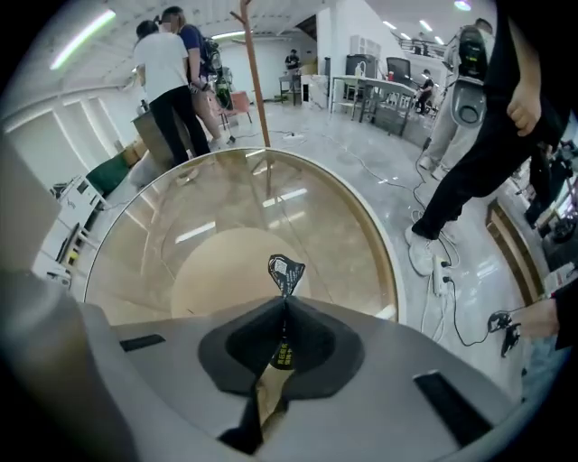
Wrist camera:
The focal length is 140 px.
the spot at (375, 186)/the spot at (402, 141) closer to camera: The spot at (375, 186).
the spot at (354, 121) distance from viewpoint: 1904 millimeters.
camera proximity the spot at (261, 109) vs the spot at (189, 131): The spot at (261, 109).
